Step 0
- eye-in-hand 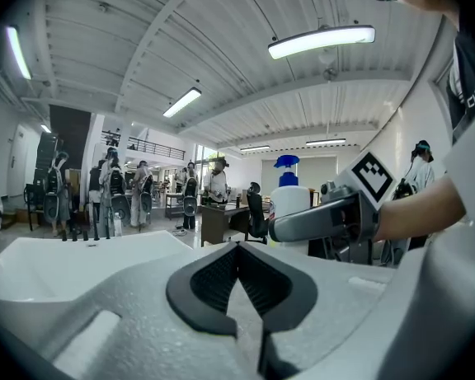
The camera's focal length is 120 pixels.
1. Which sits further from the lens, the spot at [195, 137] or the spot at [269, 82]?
the spot at [195, 137]
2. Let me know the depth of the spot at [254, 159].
5.13 m
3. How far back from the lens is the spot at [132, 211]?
2.36 m
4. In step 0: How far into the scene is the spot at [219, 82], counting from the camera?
1.70 m
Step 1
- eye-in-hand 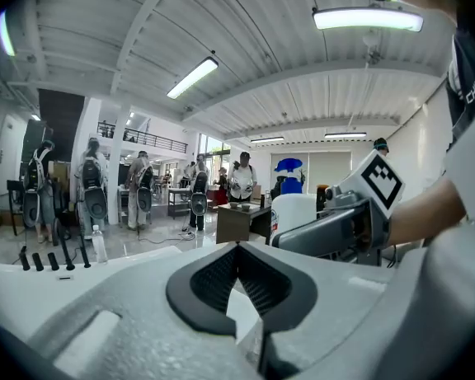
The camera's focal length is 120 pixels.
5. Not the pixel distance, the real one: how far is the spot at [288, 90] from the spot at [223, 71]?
1.25 m
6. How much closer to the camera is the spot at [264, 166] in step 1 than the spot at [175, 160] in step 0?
1.04 m
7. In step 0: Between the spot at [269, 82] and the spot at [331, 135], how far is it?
2.86 m
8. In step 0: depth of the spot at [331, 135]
3.14 m
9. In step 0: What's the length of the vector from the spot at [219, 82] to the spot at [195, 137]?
2.56 m
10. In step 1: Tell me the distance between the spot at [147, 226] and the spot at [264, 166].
4.40 m
